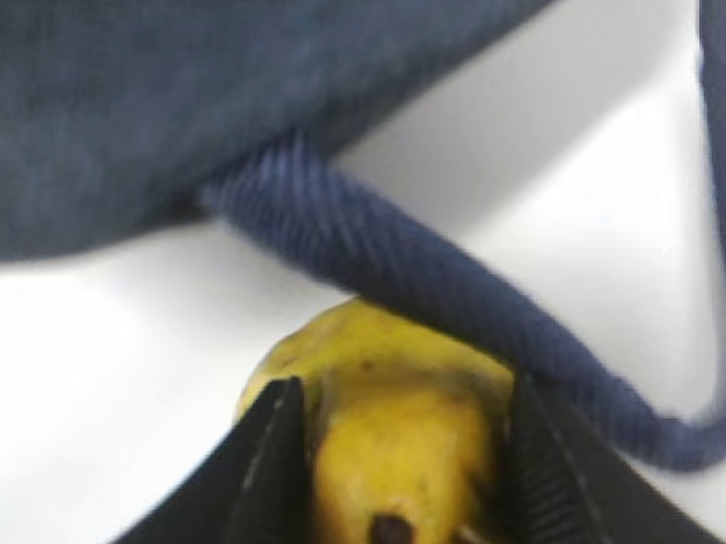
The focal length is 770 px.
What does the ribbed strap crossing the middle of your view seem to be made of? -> It seems to be made of woven fabric or cord.
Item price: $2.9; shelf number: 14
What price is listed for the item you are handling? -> The listed price is $2.9.
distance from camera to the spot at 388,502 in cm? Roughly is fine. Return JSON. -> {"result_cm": 10}
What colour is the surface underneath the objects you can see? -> The surface is white.
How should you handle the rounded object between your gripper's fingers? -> Hold it gently but securely, since it looks like a piece of fruit that could bruise if squeezed too hard.
